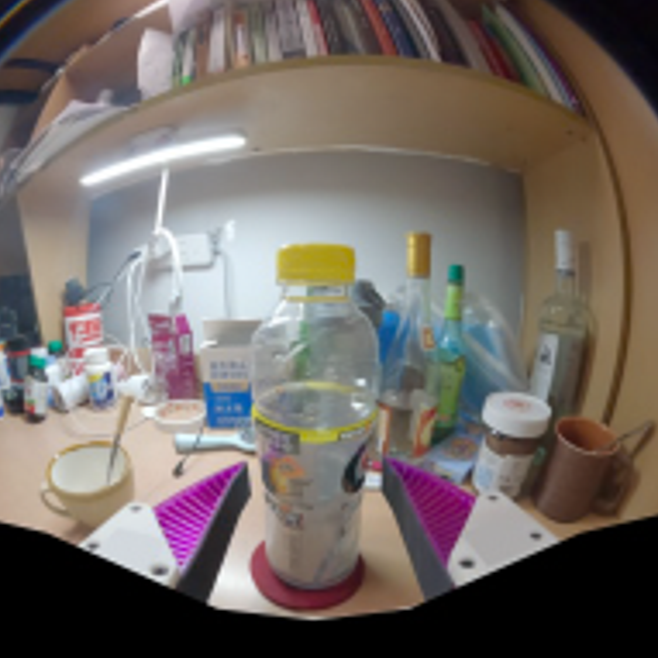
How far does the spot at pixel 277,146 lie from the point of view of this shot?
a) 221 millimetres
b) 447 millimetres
b
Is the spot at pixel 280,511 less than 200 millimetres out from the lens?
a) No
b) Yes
b
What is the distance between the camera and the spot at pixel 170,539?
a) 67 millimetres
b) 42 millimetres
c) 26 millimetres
a
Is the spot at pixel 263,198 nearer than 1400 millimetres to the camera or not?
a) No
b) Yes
b
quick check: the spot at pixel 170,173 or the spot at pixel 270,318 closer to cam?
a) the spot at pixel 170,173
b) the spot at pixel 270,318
b
